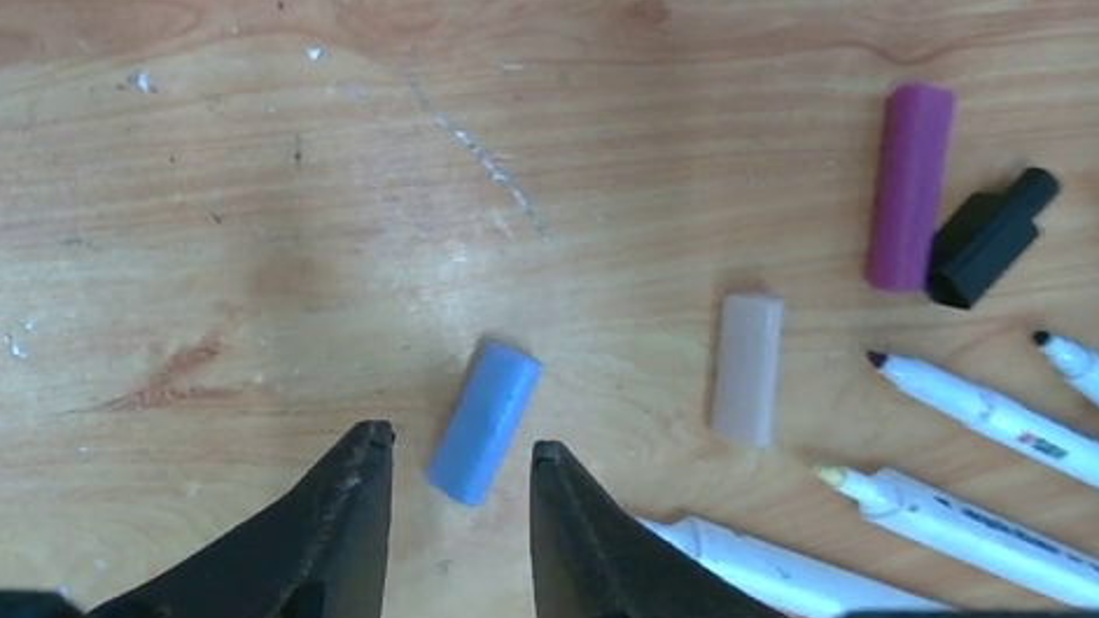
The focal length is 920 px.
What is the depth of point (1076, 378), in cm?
20.9
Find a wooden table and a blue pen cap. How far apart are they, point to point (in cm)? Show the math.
Wooden table: pixel (171, 197), depth ≈ 15.9 cm
Blue pen cap: pixel (484, 423), depth ≈ 17.2 cm
Offset in the image plane ≈ 6.8 cm
Depth offset = 17.2 - 15.9 = 1.3 cm
Distance = √(offset in the image plane² + depth offset²) = √(6.8² + 1.3²) = 6.9 cm
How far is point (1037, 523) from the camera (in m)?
0.223
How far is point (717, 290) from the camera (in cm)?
18.9
